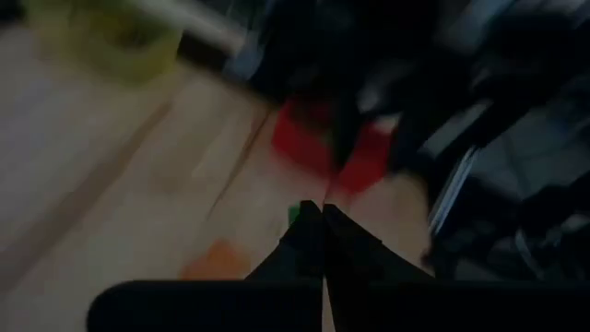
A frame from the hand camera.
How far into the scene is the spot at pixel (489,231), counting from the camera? about 61.0 centimetres
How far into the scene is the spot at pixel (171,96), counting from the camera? about 46.2 centimetres
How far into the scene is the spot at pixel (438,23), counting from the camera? about 18.1 centimetres
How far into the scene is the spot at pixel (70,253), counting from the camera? about 28.4 centimetres
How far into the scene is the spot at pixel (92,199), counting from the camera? about 32.2 centimetres
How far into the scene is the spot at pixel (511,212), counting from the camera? about 60.0 centimetres
